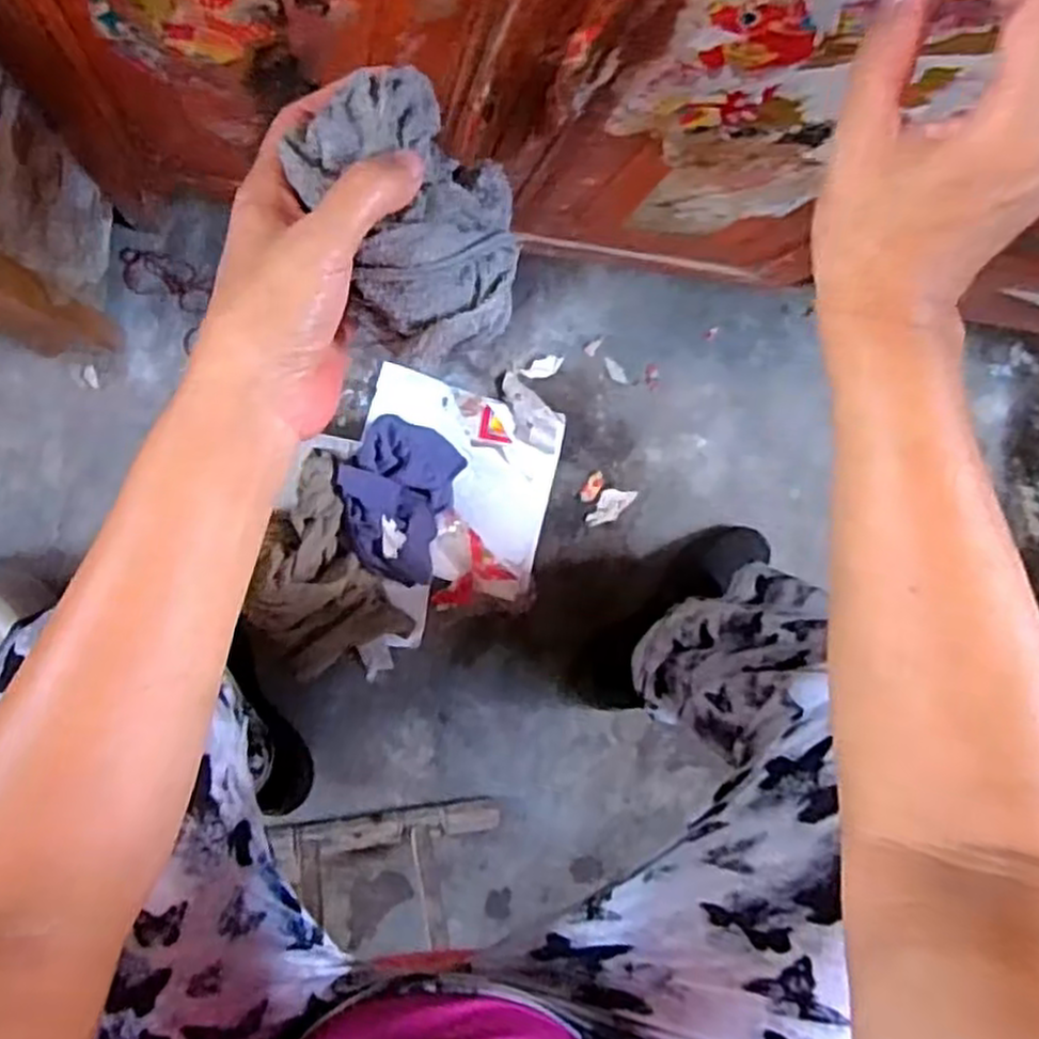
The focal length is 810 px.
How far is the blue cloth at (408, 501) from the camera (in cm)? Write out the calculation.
Edges: (413, 423), (371, 572)
Real size: about 16.4 cm
Size in pixels = sqrt((413 - 371)^2 + (572 - 423)^2) = 155 px
Distance from the camera = focal length * real size / size in pixels = 810 * 16.4 / 155 = 85.7 cm
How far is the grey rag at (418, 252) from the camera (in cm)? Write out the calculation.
Edges: (349, 75), (472, 349)
Real size: about 12.6 cm
Size in pixels = sqrt((472 - 349)^2 + (349 - 75)^2) = 300 px
Distance from the camera = focal length * real size / size in pixels = 810 * 12.6 / 300 = 34.0 cm
